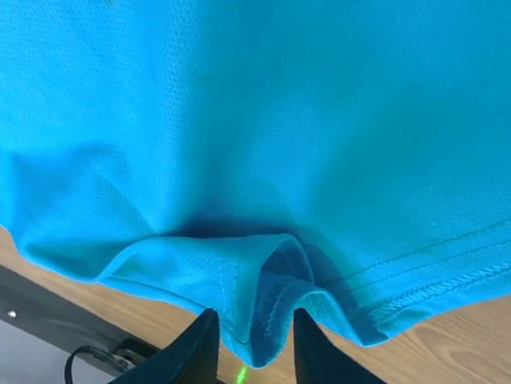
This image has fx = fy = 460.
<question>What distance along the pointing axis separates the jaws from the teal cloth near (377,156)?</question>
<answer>About 0.022 m.</answer>
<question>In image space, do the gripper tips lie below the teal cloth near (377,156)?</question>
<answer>Yes.</answer>
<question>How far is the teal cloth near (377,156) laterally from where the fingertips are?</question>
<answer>Right 0.035 m.</answer>
